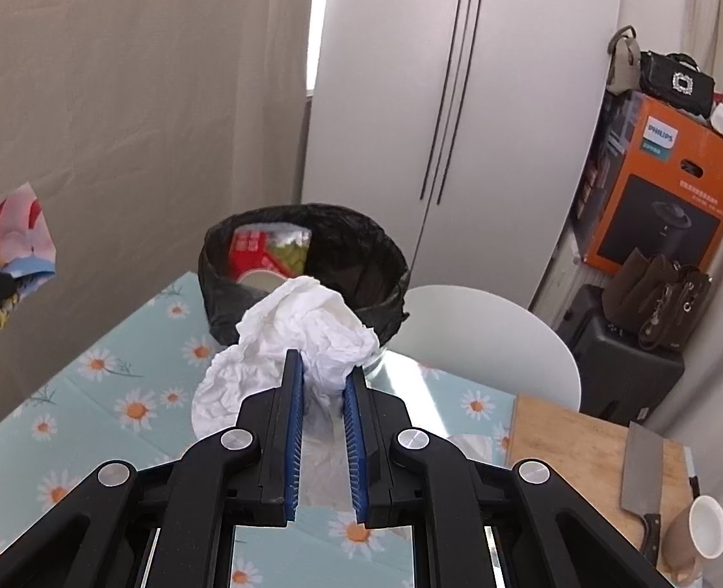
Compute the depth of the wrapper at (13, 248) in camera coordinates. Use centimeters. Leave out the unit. 19.4
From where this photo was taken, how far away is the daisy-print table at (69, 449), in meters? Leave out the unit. 0.358
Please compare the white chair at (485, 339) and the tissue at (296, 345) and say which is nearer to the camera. tissue
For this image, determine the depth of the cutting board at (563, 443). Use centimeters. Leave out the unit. 48.7
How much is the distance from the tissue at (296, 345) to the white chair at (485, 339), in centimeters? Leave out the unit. 57.7
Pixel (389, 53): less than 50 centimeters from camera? No
